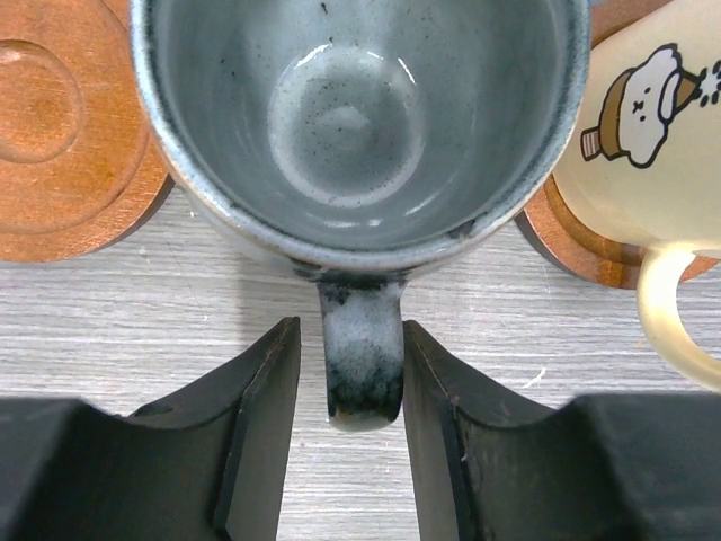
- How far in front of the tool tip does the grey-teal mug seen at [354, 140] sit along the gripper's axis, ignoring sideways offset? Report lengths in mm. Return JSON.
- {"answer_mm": 48}
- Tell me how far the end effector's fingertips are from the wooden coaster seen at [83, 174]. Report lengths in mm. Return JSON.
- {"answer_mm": 107}
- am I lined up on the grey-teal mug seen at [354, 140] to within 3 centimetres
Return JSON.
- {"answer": false}
